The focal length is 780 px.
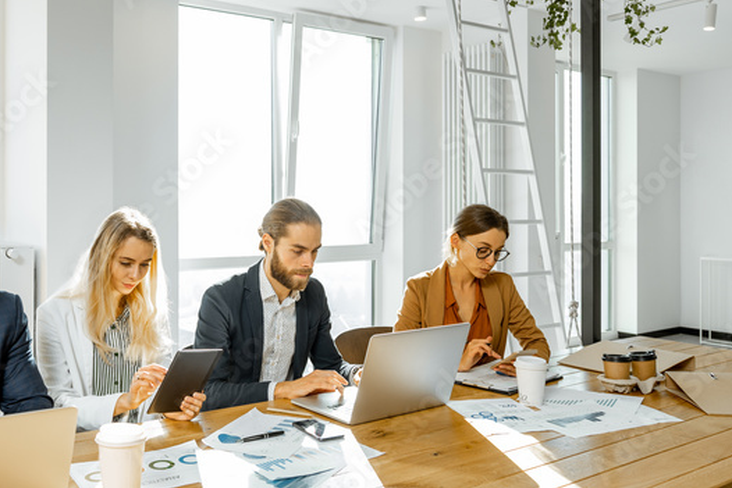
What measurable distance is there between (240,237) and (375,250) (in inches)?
47.3

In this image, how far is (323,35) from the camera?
5.47 m

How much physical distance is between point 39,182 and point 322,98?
2.54 meters

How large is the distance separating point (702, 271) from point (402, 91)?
4.07m

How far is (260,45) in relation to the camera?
5.21 meters

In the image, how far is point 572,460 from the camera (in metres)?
1.78

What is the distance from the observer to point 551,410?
219cm

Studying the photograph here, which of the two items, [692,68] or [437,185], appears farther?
[692,68]

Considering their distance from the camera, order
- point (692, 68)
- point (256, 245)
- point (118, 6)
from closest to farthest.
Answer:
point (118, 6) → point (256, 245) → point (692, 68)

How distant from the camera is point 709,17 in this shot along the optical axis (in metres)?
5.01

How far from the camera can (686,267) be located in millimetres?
8351

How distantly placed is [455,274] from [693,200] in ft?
19.3

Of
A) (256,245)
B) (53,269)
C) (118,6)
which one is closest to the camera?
(53,269)

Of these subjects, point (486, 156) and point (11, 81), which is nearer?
point (11, 81)

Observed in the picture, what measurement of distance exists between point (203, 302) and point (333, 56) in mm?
3453

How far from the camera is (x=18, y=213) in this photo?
3.65 metres

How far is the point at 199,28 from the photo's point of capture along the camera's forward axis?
4.87 meters

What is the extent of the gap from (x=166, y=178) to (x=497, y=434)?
3122mm

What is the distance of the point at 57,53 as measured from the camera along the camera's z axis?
332 centimetres

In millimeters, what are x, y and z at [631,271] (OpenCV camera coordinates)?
(2551, 258, 7971)

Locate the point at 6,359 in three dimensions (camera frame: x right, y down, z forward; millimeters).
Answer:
(-857, 276, 1791)

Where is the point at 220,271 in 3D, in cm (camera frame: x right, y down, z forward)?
(-97, 18, 512)

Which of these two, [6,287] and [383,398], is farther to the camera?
[6,287]
